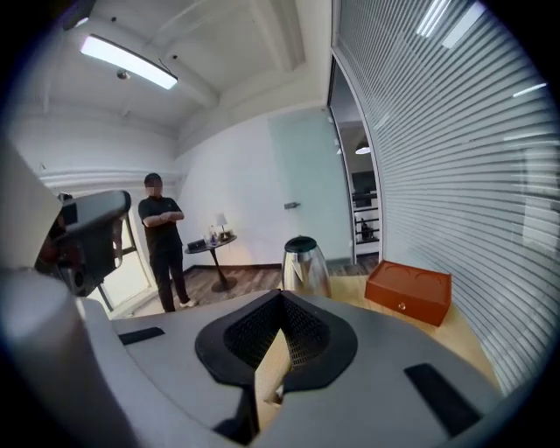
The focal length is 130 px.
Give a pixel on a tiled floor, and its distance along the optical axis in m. I don't see a tiled floor.
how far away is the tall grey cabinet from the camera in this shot I can't tell, because I don't see any tall grey cabinet.
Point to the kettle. <302, 267>
